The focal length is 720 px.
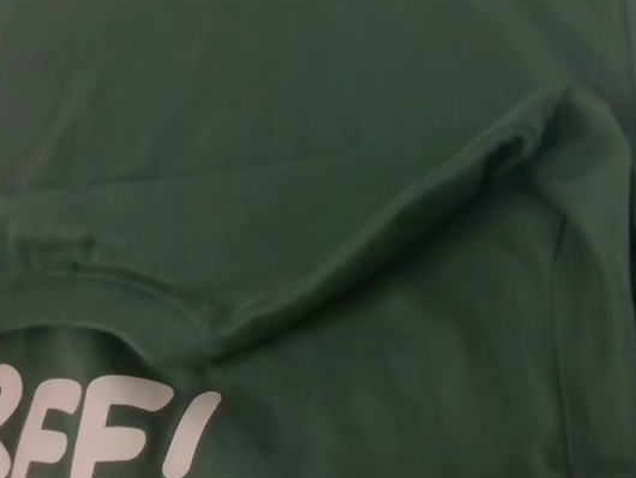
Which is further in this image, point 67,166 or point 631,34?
point 67,166

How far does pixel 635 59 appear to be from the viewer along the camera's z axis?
0.820 feet

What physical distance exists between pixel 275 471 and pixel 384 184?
0.11 metres

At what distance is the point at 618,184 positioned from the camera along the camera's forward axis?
230 mm

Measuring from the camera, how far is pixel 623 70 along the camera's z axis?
251mm

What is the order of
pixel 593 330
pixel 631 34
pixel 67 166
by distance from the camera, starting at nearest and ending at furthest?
pixel 593 330, pixel 631 34, pixel 67 166

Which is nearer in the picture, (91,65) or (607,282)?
(607,282)

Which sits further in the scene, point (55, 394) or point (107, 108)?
point (107, 108)

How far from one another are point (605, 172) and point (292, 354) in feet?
0.40

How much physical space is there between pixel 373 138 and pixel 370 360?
0.296ft

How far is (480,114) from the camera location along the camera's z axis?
26.8 cm

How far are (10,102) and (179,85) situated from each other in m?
0.12

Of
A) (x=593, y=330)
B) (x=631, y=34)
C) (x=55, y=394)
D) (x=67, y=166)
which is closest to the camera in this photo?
(x=593, y=330)

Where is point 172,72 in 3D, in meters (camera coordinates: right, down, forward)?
(-0.072, -0.082, 0.363)

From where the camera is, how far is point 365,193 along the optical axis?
0.28m

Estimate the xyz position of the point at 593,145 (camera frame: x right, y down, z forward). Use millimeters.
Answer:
(91, -31, 239)

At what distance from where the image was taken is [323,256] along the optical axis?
27.2cm

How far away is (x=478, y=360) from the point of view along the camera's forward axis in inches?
9.00

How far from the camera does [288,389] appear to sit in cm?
25.6

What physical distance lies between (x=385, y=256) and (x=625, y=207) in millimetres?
80

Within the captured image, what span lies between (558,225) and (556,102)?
42mm

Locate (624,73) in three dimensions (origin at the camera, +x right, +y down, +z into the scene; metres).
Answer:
(0.106, -0.057, 0.250)

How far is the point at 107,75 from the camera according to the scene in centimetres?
38.6
